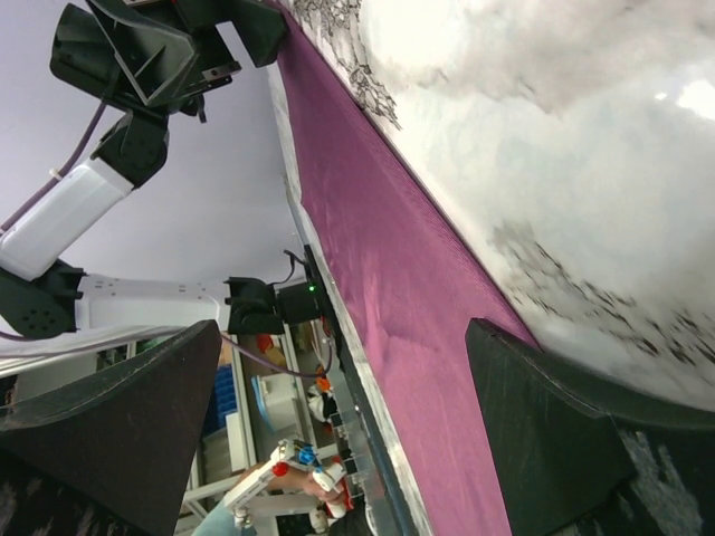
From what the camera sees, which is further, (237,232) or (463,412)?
(237,232)

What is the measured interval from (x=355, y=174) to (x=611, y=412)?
0.217 m

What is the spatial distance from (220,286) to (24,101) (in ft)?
1.297

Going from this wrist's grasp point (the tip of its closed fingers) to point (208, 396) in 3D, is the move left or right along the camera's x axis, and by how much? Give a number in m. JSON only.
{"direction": "left", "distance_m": 0.042}

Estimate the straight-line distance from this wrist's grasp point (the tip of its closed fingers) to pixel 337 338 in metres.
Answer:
0.484

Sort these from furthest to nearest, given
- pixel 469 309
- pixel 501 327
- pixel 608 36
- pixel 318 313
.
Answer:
1. pixel 318 313
2. pixel 469 309
3. pixel 501 327
4. pixel 608 36

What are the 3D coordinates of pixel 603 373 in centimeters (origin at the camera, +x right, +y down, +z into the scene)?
(5.3, 2.3, 9.5)

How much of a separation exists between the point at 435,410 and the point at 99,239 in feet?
2.600

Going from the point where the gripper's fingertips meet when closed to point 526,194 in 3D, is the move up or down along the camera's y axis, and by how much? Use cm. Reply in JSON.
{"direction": "up", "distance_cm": 3.8}

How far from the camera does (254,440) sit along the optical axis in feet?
7.558

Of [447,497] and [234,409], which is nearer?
[447,497]

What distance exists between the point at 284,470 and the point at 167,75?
0.823m

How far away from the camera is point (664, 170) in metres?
0.068

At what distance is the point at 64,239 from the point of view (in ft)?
1.654

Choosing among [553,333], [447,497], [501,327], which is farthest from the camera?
[447,497]

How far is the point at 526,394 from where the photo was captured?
0.098 metres

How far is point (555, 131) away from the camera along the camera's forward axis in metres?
0.090

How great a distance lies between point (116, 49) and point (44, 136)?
0.441 m

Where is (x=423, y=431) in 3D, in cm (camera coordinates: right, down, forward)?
(3.9, 10.0, 27.2)

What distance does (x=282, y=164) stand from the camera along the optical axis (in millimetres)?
840

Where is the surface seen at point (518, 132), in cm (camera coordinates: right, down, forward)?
(3.7, -3.2, 10.2)

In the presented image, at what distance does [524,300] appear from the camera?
11.9 centimetres

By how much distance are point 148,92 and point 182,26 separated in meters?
0.090

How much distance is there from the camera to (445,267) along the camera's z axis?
0.167 m

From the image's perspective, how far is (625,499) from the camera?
0.207 feet

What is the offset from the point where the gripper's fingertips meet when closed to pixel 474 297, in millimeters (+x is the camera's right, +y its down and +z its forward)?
(44, -10, -2)
